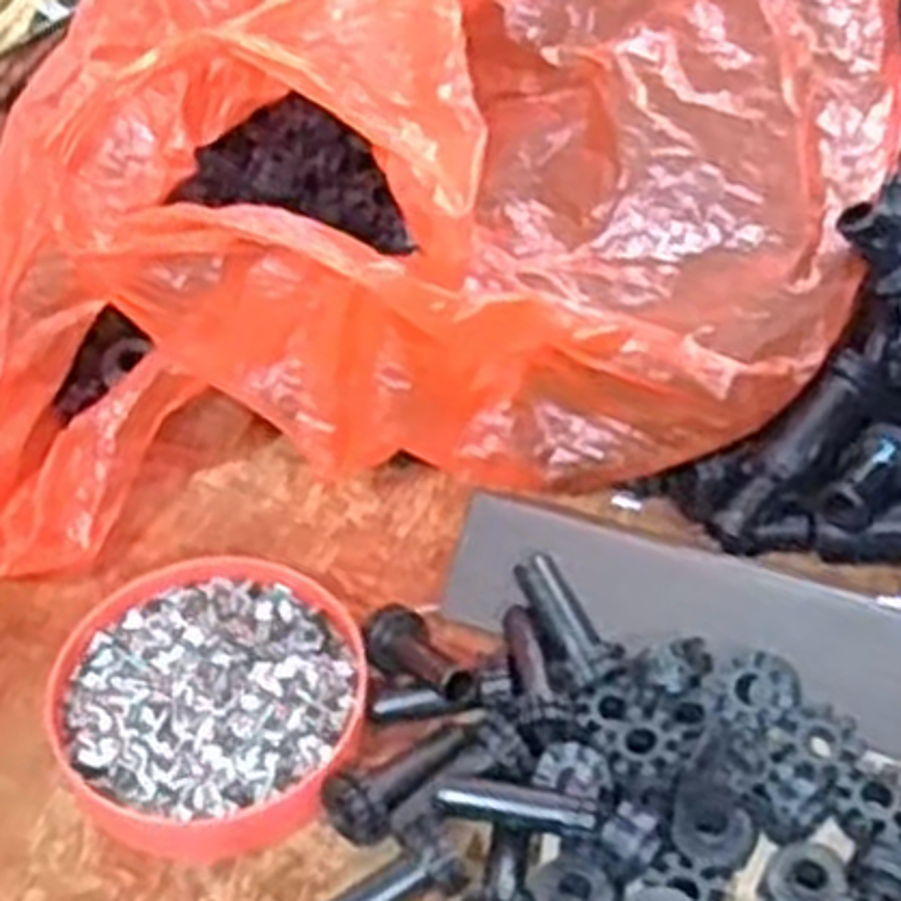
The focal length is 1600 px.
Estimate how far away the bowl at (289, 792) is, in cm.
42.1
